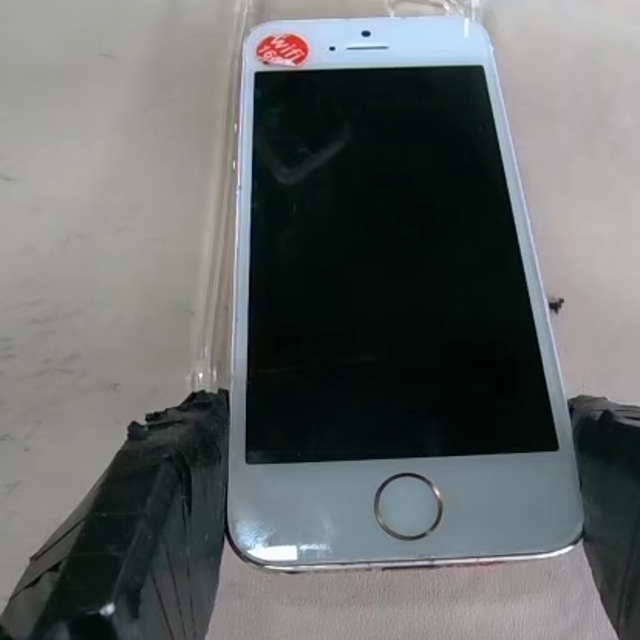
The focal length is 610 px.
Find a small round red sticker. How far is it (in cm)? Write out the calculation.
Location: (283, 47)
Endpoints: (255, 49), (308, 49)
Apparent size = 308 - 255 = 53 px
Real size ≈ 1.2 cm
Distance from the camera = focal length × real size / apparent size = 610 × 1.2 / 53 = 13.8 cm
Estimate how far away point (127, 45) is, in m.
0.143
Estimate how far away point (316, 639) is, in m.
0.106
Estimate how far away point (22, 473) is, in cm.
11.3
